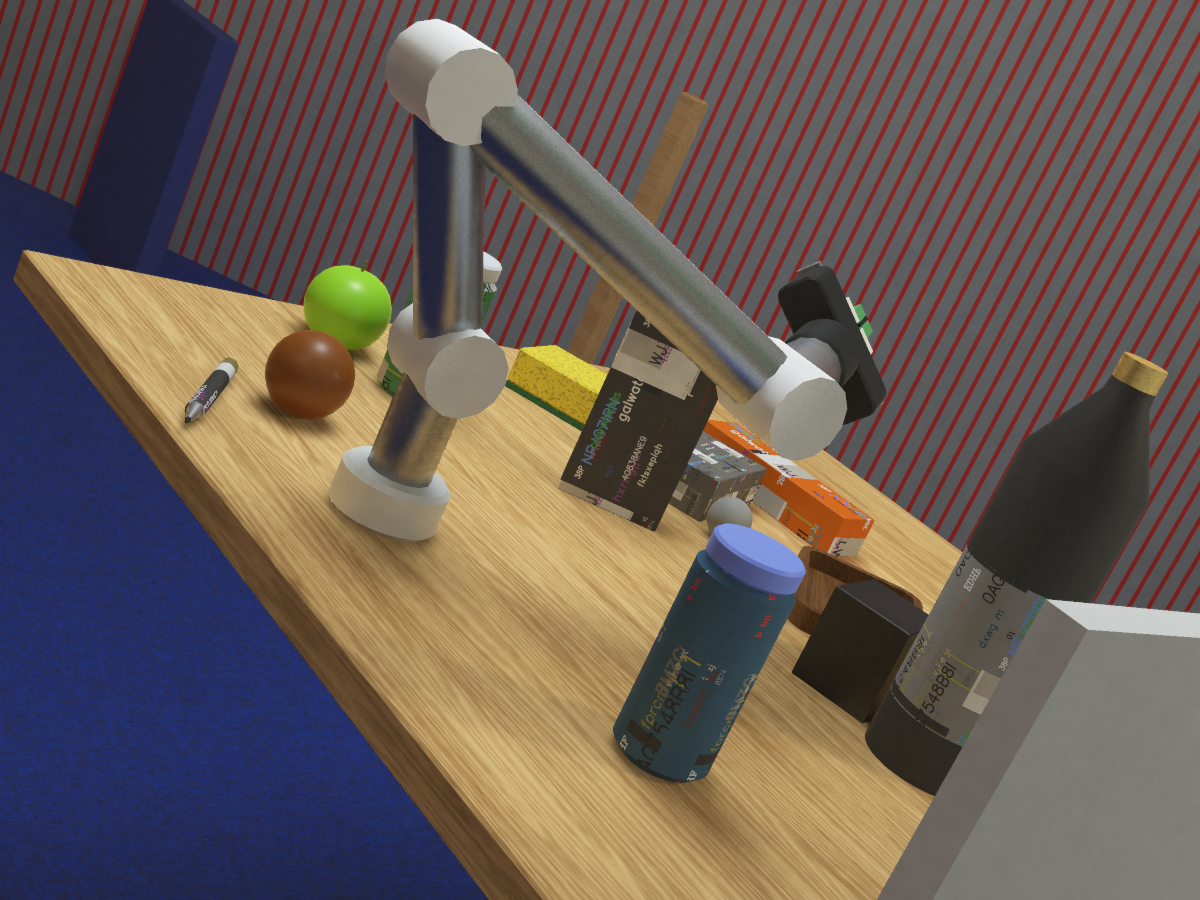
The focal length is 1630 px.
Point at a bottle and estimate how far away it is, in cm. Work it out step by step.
Location: (1020, 565)
Endpoints: (908, 782), (1148, 362)
Size in pixels = √((1148 − 908)² + (782 − 362)²) = 484 px
Physical size ≈ 31.3 cm
Depth = focal length × physical size ÷ size in pixels = 1630 × 31.3 ÷ 484 = 105.4 cm
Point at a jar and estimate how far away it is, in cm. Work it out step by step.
Location: (708, 653)
Endpoints: (649, 772), (767, 536)
Size in pixels = √((767 − 649)² + (772 − 536)²) = 264 px
Physical size ≈ 15.1 cm
Depth = focal length × physical size ÷ size in pixels = 1630 × 15.1 ÷ 264 = 93.2 cm
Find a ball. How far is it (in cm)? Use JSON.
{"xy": [729, 513], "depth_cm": 136.0}
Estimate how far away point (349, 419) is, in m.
1.273
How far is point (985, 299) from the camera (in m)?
3.731
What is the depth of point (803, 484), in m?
1.498
